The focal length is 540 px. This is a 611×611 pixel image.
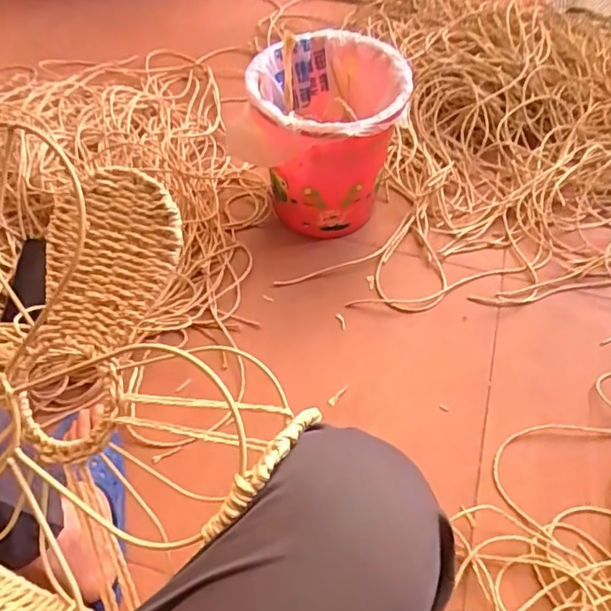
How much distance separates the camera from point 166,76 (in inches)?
46.86

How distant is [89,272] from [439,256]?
672 millimetres

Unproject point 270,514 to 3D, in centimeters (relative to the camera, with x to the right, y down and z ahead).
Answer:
(-1.7, 10.3, 26.5)

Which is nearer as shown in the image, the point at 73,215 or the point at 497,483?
the point at 73,215

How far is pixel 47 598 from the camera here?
1.396ft

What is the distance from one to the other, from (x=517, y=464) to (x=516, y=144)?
59.2 centimetres

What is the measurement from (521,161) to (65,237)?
87.0 centimetres

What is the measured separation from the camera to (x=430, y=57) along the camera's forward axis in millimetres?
1040

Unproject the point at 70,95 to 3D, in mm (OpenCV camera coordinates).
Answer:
(-463, -414, 1067)

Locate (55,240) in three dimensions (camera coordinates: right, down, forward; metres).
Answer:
(-0.194, -0.051, 0.421)

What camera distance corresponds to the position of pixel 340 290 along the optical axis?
91.0 centimetres

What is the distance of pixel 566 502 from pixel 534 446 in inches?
3.16

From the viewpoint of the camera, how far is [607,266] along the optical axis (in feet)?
2.961

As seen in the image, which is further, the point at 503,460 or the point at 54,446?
the point at 503,460

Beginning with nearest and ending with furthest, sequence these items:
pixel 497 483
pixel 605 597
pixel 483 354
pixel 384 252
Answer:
1. pixel 605 597
2. pixel 497 483
3. pixel 483 354
4. pixel 384 252

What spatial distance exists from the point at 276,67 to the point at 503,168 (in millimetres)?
468

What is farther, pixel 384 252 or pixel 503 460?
pixel 384 252

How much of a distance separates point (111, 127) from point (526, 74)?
76.0 centimetres

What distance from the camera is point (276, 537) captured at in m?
0.256

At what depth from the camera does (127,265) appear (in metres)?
0.404

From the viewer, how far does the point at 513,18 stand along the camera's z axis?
1.039 metres

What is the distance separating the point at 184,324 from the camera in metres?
0.892

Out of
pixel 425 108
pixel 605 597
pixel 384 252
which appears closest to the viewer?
pixel 605 597
